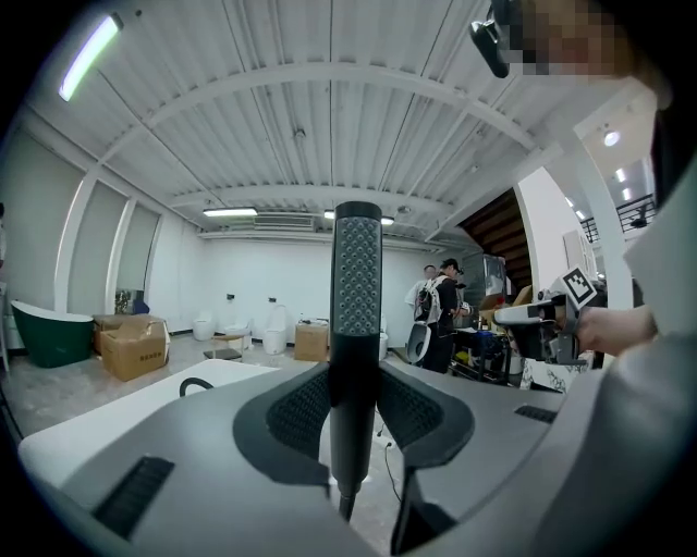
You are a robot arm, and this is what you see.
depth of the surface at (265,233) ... 342 cm
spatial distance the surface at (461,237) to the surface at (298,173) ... 378 cm
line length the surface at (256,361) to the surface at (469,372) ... 328 cm
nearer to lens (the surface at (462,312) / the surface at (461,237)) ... the surface at (462,312)
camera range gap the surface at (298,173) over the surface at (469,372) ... 45 cm
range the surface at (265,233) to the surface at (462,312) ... 400 cm
